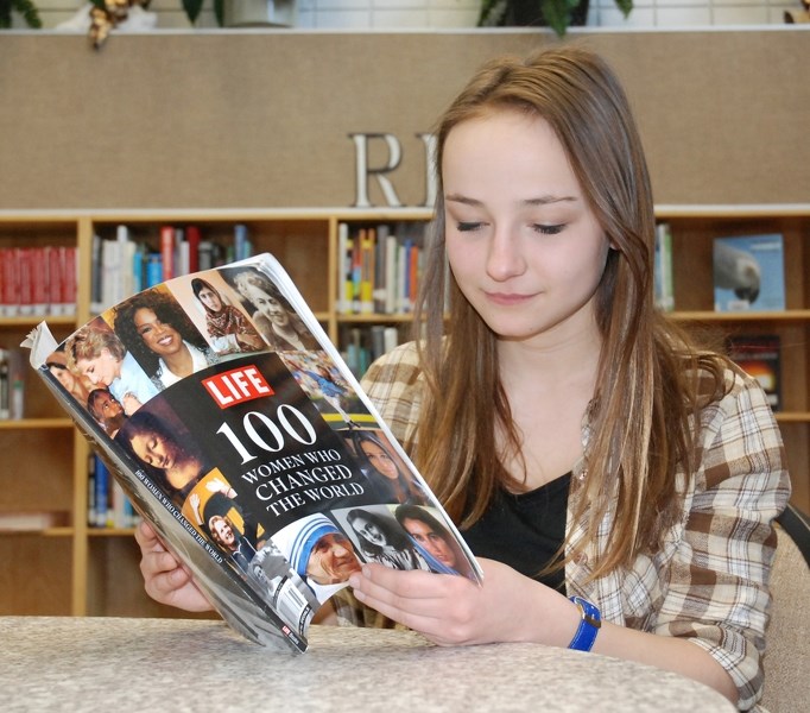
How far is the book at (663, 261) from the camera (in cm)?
405.5
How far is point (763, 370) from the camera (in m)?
4.125
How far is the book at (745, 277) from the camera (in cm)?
409.8
